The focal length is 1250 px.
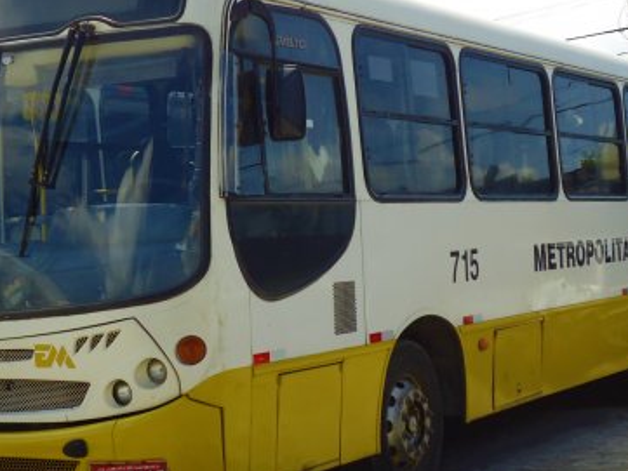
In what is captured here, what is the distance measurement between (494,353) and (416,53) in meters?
2.15

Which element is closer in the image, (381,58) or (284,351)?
(284,351)

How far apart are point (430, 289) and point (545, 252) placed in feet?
6.47

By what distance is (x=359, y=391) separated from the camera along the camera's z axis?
694 cm

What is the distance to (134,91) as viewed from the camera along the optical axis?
236 inches

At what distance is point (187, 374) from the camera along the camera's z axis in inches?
228

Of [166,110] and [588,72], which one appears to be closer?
[166,110]

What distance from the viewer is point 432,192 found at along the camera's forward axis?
8.03 metres

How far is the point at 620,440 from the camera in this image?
9.74 metres

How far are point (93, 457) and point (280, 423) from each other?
97cm

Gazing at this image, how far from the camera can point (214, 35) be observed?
600 cm

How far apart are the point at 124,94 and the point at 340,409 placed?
81.6 inches

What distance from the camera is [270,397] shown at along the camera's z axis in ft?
20.2

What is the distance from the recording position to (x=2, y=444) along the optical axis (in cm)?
595

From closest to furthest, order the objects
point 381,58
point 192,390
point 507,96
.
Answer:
point 192,390 → point 381,58 → point 507,96

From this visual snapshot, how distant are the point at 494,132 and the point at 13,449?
4.39m

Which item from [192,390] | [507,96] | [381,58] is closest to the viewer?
[192,390]

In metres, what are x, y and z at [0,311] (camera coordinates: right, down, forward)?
(-1.51, 0.37, 6.01)

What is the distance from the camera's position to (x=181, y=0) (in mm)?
6026

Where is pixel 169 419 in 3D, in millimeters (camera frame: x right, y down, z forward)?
(-665, 849, 5749)

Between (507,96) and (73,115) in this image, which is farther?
(507,96)

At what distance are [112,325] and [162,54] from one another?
1.33 meters

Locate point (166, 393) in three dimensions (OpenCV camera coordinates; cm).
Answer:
(-69, 73, 579)
